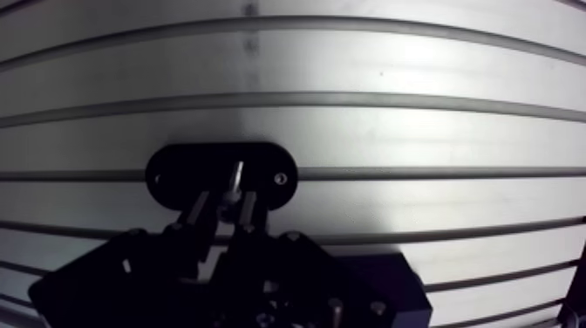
point (459, 233) camera depth: 0.241 m
point (522, 224) depth (from camera): 0.240 m
dist point (419, 160) to point (447, 85): 0.056 m
distance camera to point (447, 85): 0.205 m
point (302, 149) distance from lens: 0.220 m
depth of point (419, 160): 0.220 m
